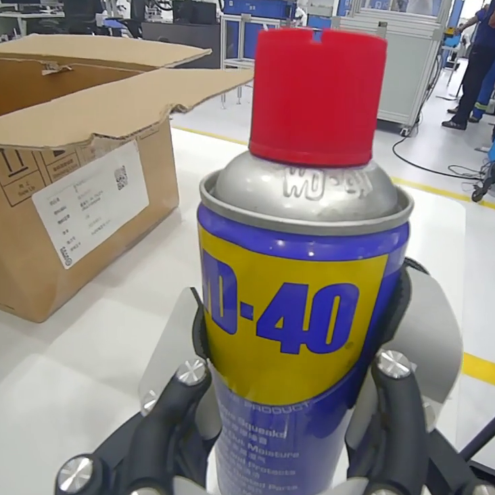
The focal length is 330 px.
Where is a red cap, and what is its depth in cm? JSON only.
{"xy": [316, 96], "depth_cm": 7.2}
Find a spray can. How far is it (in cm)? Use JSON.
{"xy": [301, 225], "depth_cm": 7.5}
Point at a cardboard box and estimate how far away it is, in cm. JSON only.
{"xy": [12, 168], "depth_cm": 22.0}
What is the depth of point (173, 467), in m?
0.071
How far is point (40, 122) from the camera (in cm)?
18.2
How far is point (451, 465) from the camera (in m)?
0.075
